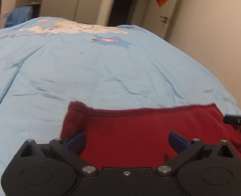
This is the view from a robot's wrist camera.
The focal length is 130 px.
the dark red garment near 142,128 ↔ the light blue bedcover near 91,71 distance	0.215 meters
the dark doorway near 122,3 ↔ the bed stand pale wardrobes near 84,1 distance	1.954 meters
the point at 84,164 ↔ the point at 23,79 distance	0.274 meters
the point at 20,78 ↔ the point at 192,35 distance	2.318 meters
the point at 107,84 ↔ the point at 162,105 distance	0.135 meters
sensor-to-point at 107,84 distance	0.301 meters
lens-to-dark doorway near 122,3 distance	3.374 meters
